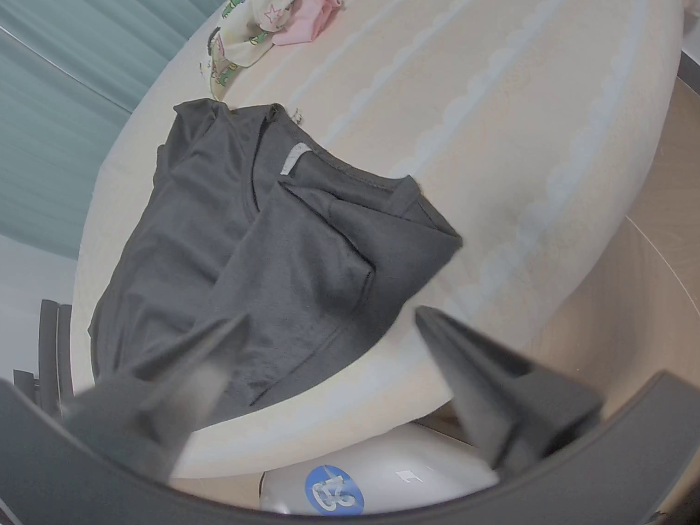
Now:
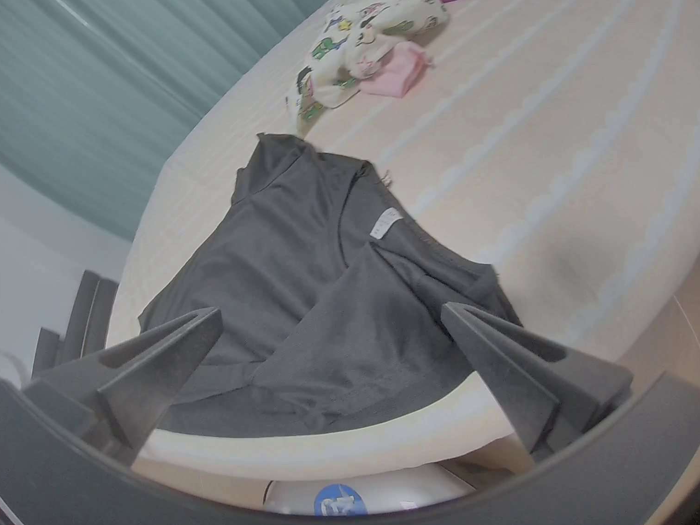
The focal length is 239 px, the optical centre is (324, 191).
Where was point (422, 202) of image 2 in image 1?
[332, 132]
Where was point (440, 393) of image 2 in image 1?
[374, 337]
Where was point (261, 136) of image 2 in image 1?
[177, 108]
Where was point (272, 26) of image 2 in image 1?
[201, 10]
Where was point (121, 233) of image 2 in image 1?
[69, 253]
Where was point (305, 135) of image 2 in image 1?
[221, 98]
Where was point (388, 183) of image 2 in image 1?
[298, 121]
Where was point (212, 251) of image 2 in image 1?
[140, 237]
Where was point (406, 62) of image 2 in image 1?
[314, 6]
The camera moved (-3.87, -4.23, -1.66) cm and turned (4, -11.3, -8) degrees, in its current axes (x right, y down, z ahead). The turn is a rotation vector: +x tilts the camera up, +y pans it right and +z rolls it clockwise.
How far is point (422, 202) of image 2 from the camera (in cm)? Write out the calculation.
In image 1: (332, 132)
Lens distortion: small
Corrected for the turn = (332, 132) rotated by (-4, 11.3, 8) degrees = (387, 153)
Parallax in y = 153 − 202 = -49 px
Pixels from centre = 153 − 191 = -38 px
Depth = (focal length × move down − pixels from centre × move ahead) ÷ parallax = (239 × (-4.23) − (-38) × (-1.66)) ÷ (-49) = (-1010.97 − 63.08) ÷ (-49) = -1074.05 ÷ (-49) = 21.9 cm
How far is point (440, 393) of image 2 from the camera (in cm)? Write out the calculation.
In image 1: (374, 337)
Lens distortion: too large to triangulate
Depth ≈ 11.5 cm
